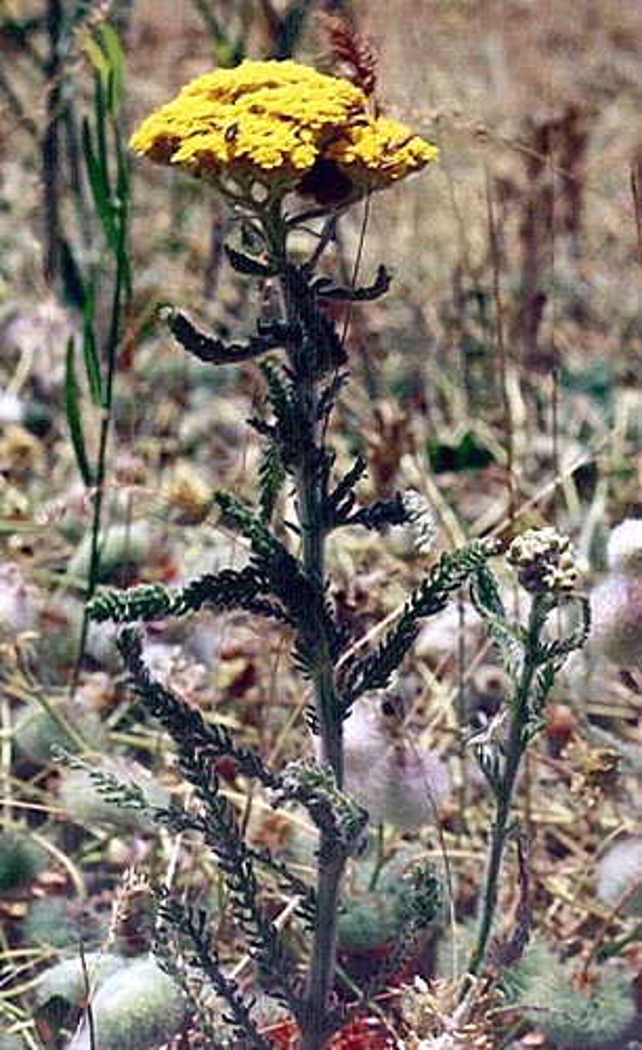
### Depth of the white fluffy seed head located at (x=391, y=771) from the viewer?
651 millimetres.

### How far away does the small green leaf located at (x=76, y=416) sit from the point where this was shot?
746 millimetres.

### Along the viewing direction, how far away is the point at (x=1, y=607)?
728 millimetres.

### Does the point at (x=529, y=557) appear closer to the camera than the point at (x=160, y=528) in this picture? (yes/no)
Yes.

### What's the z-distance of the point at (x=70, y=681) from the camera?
783 millimetres.

